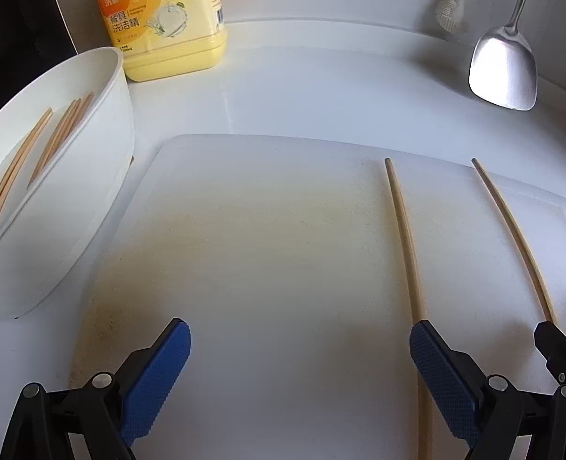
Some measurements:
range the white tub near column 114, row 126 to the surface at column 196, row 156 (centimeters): 7
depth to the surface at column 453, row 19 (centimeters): 22
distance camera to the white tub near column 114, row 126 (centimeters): 16
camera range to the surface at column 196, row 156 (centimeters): 20
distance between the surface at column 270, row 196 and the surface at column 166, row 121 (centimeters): 15
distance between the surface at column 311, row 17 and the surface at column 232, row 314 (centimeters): 34
